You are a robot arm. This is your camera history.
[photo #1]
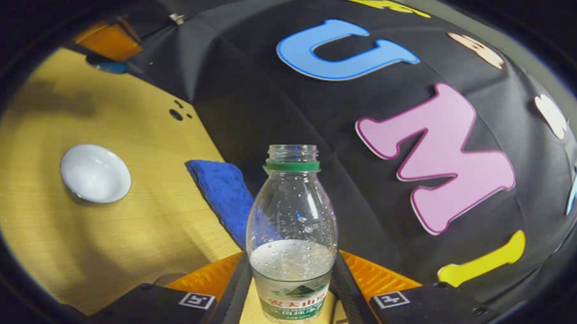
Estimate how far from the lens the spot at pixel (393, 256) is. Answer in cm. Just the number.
41
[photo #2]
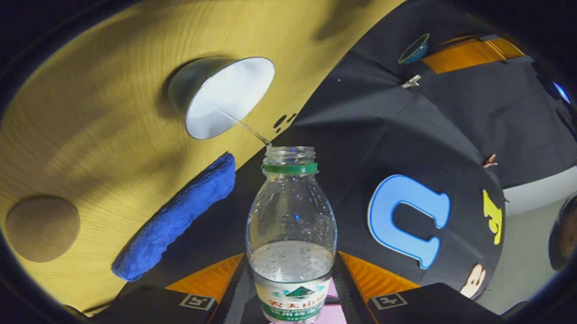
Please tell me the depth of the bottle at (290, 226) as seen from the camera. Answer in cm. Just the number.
11
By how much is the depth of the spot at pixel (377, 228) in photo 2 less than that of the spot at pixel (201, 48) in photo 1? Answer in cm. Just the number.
11
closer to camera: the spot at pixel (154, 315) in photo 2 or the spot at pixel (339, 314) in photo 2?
spot at pixel (154, 315) in photo 2
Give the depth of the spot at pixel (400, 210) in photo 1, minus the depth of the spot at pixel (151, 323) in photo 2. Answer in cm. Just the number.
39
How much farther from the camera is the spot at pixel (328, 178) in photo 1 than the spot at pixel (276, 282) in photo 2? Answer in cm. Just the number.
40
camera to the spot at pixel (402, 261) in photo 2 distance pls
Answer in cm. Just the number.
46
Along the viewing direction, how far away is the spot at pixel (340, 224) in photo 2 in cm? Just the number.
57
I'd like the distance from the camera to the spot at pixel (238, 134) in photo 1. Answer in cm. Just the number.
64
